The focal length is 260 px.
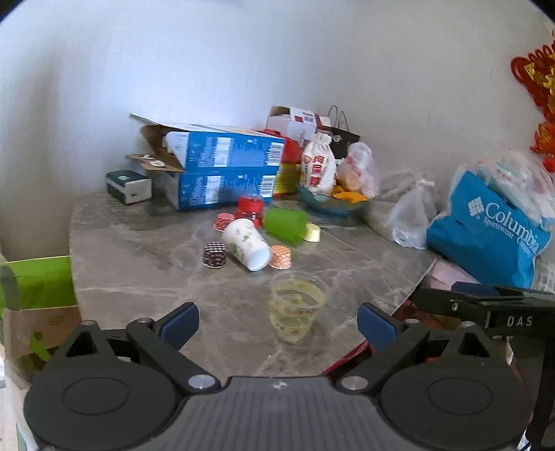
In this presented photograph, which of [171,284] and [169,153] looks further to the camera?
[169,153]

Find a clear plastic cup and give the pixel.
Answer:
[297, 308]

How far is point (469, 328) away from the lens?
7.9 cm

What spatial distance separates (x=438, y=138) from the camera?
83.6 centimetres

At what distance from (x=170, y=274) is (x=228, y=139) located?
379 mm

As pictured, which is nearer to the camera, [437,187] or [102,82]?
[102,82]

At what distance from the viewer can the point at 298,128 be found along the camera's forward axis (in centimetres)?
93.1

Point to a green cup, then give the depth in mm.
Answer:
[285,223], 558 mm

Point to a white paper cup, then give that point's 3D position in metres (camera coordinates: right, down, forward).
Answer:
[247, 243], at (-0.051, -0.007, 0.444)

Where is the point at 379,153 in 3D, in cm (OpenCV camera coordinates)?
(46.5, -42.4, 106.0)

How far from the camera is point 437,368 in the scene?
58 mm

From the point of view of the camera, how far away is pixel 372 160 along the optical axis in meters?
0.721

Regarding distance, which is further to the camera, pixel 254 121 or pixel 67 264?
pixel 254 121

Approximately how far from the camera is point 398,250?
0.672m

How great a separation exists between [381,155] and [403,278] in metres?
0.730

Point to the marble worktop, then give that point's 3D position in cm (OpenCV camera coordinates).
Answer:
(145, 249), at (-25.0, 0.5, 45.1)

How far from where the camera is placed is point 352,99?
42.51 inches

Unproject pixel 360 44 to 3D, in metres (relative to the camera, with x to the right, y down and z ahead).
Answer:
(0.419, -1.007, 0.947)

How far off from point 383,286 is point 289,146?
1.789ft

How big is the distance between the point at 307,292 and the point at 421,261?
1.526 ft

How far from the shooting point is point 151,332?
83 mm
